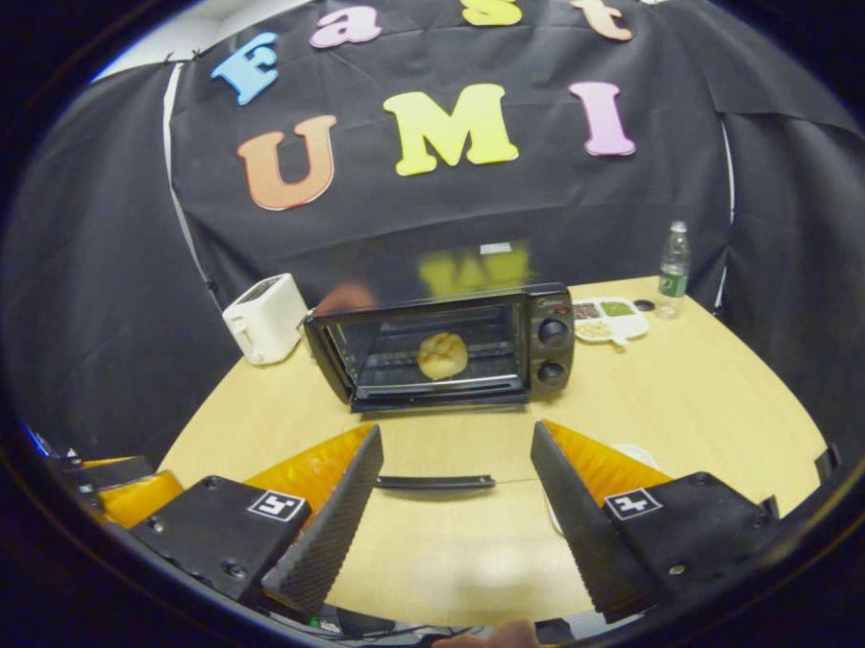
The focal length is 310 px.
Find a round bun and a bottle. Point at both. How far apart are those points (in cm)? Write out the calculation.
Round bun: at (440, 351), depth ≈ 45.8 cm
Bottle: at (676, 257), depth ≈ 48.3 cm
Difference across the image ≈ 49.6 cm
Depth difference = 48.3 − 45.8 = 2.5 cm
Total distance = √(difference across the image² + depth difference²) = √(49.6² + 2.5²) = 49.7 cm
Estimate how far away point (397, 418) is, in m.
0.450
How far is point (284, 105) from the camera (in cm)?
60.3
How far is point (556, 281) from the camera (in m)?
0.377
